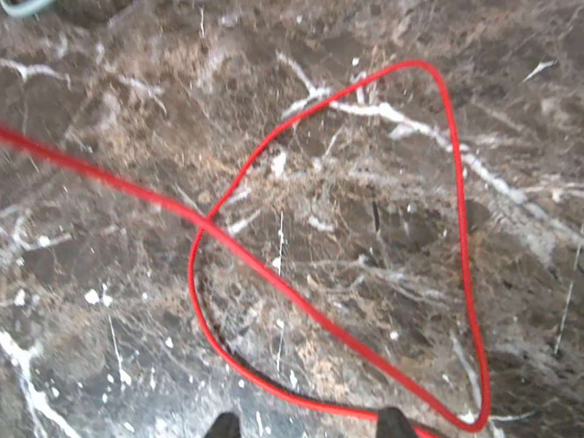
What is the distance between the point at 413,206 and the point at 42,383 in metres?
0.253

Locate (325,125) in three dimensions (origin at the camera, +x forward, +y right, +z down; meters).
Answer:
(0.219, 0.022, -0.053)

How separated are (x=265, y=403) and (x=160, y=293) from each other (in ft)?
0.298

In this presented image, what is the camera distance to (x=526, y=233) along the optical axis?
6.64 inches

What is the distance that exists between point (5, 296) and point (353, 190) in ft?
0.848

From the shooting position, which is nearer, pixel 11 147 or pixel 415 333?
pixel 415 333

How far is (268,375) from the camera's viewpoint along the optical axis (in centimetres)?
19.0

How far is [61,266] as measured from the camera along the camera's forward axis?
256 mm

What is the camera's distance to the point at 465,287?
168 mm

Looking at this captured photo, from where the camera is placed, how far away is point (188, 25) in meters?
0.280

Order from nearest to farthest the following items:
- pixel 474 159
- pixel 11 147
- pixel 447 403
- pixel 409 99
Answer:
pixel 447 403 → pixel 474 159 → pixel 409 99 → pixel 11 147

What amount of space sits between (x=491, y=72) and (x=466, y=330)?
0.133 meters

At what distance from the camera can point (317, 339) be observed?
18.7cm

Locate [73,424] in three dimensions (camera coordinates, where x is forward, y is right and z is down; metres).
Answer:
(0.220, -0.132, 0.117)

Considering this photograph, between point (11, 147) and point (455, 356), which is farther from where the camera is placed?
point (11, 147)

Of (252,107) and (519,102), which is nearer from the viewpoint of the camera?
(519,102)

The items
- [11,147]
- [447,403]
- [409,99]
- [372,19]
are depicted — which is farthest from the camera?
[11,147]

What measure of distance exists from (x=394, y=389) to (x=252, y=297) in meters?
0.088

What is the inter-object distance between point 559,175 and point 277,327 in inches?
6.36

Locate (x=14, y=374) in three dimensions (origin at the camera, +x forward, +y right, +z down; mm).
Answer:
(244, -184, 97)

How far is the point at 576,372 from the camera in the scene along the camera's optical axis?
0.148m

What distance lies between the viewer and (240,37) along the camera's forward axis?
260 millimetres

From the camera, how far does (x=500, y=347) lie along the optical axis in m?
0.159
